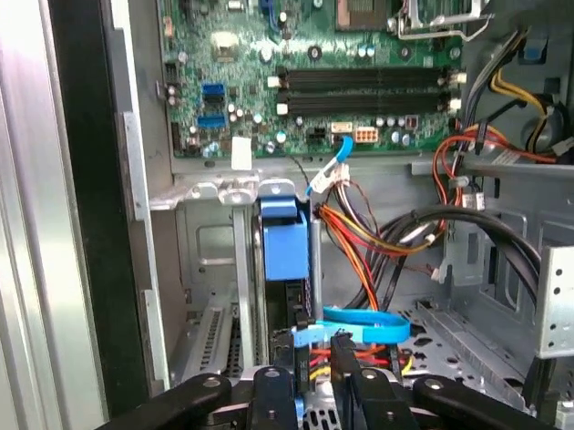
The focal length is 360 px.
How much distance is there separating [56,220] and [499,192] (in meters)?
0.365

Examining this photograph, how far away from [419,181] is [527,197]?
0.337 feet

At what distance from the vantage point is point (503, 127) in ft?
1.069

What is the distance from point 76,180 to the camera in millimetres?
143

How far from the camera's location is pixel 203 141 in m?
0.294

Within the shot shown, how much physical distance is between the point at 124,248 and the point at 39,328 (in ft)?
0.840

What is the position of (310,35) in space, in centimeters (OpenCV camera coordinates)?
(1.9, -14.4, 29.0)

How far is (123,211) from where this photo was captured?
14.7 cm

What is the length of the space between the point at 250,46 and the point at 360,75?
92 mm

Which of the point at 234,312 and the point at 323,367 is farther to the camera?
the point at 234,312

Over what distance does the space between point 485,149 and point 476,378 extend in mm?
171

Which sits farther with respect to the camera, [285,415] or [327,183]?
[327,183]

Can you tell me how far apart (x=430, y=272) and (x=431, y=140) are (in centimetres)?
12.4

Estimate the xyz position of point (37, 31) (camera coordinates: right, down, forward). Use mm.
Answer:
(-200, -148, 288)

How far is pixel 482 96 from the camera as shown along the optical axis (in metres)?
0.320

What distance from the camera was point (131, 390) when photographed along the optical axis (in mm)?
160

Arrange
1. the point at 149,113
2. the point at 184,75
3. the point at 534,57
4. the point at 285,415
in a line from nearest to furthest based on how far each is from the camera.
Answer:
the point at 285,415 → the point at 149,113 → the point at 184,75 → the point at 534,57

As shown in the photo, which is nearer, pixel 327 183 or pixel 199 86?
pixel 327 183

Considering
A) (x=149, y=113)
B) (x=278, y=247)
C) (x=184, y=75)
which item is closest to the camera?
(x=278, y=247)

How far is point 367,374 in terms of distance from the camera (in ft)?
0.360

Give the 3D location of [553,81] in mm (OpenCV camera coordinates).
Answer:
(240, -120, 322)

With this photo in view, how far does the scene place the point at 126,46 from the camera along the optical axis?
143 millimetres

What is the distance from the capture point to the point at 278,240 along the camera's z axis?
172 mm
